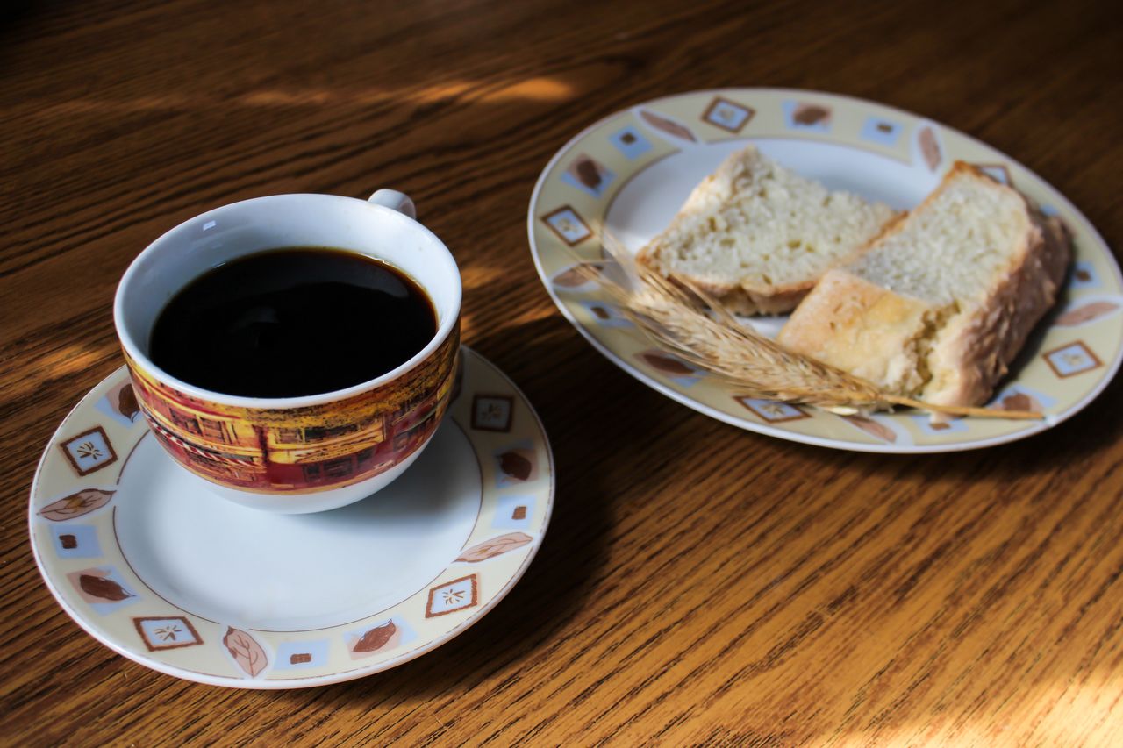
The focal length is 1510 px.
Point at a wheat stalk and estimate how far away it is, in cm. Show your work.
Position in the image: (741, 344)
Endpoints: (576, 267), (1038, 418)
Size in pixels = √((1038 − 576)² + (418 − 267)²) = 486 px
Real size ≈ 15.2 cm
Distance = focal length × real size ÷ size in pixels = 1510 × 15.2 ÷ 486 = 47.2 cm
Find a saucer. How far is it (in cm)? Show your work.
Position in the image: (289, 564)
Endpoints: (39, 564), (546, 523)
Size in pixels = √((546 − 39)² + (564 − 523)²) = 509 px
Real size ≈ 13.2 cm
Distance = focal length × real size ÷ size in pixels = 1510 × 13.2 ÷ 509 = 39.2 cm
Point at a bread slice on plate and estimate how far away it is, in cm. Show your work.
Position in the image: (940, 295)
Endpoints: (821, 359), (1059, 223)
Size in pixels = √((1059 − 821)² + (359 − 223)²) = 274 px
Real size ≈ 9.0 cm
Distance = focal length × real size ÷ size in pixels = 1510 × 9.0 ÷ 274 = 49.6 cm
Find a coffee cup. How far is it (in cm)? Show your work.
Position in the image: (296, 426)
Endpoints: (221, 493), (386, 190)
Size in pixels = √((386 − 221)² + (493 − 190)²) = 345 px
Real size ≈ 8.7 cm
Distance = focal length × real size ÷ size in pixels = 1510 × 8.7 ÷ 345 = 38.1 cm
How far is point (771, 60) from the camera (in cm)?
66.6
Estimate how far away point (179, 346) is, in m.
0.39
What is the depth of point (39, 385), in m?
0.45
